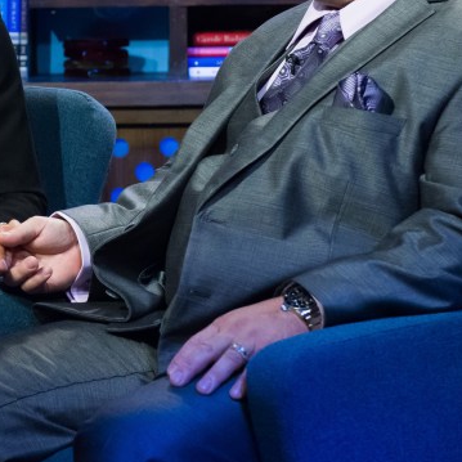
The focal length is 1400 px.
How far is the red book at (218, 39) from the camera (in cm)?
367.6
